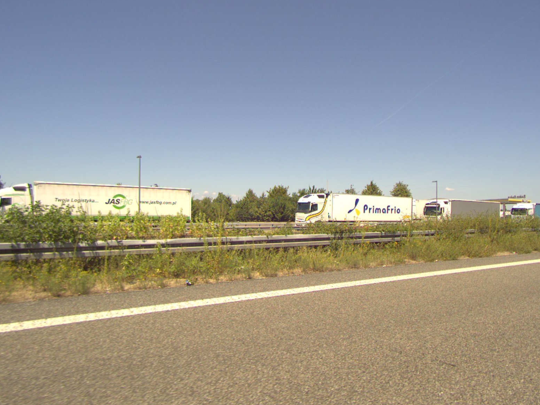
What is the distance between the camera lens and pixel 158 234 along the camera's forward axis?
25.0 feet

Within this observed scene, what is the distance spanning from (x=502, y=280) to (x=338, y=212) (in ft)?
102

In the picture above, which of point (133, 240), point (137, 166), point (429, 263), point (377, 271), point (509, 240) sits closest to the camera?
point (133, 240)

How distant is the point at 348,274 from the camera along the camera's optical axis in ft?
24.2

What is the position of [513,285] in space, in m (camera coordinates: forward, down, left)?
(6.88, 1.57, -4.81)

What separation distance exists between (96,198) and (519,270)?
31672 mm

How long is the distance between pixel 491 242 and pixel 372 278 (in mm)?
8789

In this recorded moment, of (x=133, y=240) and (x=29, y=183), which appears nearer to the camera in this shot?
(x=133, y=240)

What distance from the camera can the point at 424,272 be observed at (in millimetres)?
7911

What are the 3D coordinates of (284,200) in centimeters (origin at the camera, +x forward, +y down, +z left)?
(5458, -30, -224)

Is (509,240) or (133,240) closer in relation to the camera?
(133,240)

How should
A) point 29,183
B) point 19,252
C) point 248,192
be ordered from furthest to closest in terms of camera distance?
point 248,192
point 29,183
point 19,252

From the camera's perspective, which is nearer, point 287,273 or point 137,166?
point 287,273

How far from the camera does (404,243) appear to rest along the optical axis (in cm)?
1064

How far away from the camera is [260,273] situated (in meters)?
7.31

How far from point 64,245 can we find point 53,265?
0.50 m

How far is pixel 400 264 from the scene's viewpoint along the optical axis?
8928 millimetres

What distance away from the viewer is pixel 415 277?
7.35 metres

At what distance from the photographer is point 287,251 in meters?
8.86

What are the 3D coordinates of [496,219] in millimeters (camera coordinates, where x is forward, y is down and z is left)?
(14499, 663, -9448)

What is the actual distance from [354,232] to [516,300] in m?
4.87

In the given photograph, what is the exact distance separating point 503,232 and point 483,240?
7.43 feet

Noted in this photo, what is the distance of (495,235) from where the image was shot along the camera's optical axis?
544 inches
